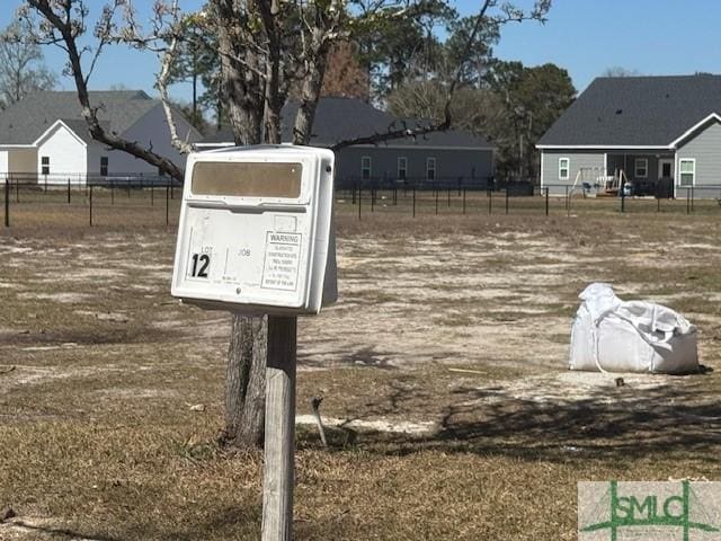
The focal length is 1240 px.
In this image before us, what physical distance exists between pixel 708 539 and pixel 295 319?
1.94 meters

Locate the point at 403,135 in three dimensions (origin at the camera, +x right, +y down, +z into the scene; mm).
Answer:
(238, -739, 6832)

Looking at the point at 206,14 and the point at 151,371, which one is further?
the point at 151,371

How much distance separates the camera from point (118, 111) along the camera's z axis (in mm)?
76938

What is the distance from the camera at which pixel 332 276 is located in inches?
165

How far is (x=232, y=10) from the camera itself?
6.79 meters

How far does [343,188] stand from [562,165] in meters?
12.1

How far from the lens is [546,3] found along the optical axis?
6680 millimetres

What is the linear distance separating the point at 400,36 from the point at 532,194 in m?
60.4

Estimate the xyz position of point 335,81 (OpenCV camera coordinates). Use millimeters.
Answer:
(-871, -6486, 42781)

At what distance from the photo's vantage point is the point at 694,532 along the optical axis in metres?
5.02

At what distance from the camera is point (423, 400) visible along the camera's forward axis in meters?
9.55

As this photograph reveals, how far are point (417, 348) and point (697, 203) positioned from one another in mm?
45375

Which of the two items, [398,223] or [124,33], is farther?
[398,223]

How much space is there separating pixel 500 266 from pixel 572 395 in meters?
15.3

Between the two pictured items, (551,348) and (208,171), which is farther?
(551,348)

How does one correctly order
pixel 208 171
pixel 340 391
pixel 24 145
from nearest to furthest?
pixel 208 171 → pixel 340 391 → pixel 24 145

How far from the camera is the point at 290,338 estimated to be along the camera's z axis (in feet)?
14.4

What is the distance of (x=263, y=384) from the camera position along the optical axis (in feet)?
22.4

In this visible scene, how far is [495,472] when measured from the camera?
669 centimetres

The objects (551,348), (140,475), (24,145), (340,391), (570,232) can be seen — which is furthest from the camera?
(24,145)

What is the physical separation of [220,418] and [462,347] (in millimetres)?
5477

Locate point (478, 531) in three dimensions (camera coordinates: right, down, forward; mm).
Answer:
(531, 1177, 5617)
